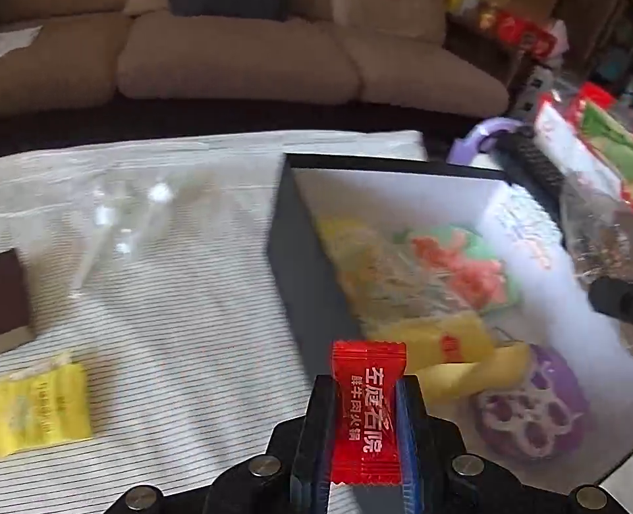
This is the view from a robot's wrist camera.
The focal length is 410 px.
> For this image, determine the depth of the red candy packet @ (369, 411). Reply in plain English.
The red candy packet @ (369, 411) has a depth from the camera of 116 millimetres.
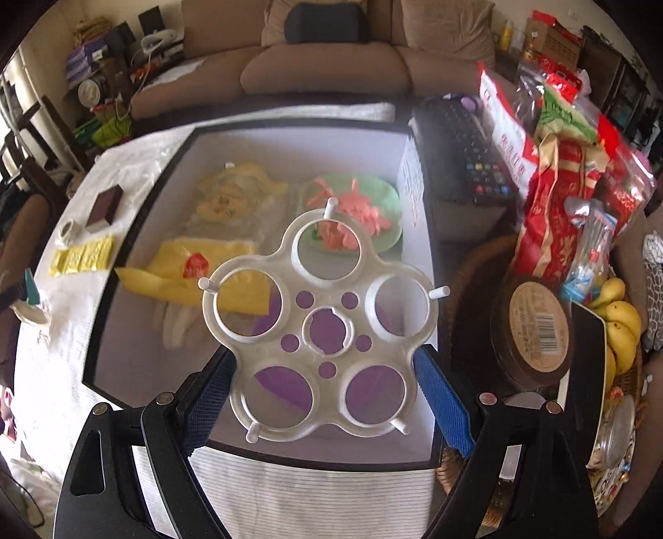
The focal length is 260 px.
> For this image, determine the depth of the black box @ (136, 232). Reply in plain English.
The black box @ (136, 232) has a depth from the camera of 204 millimetres.
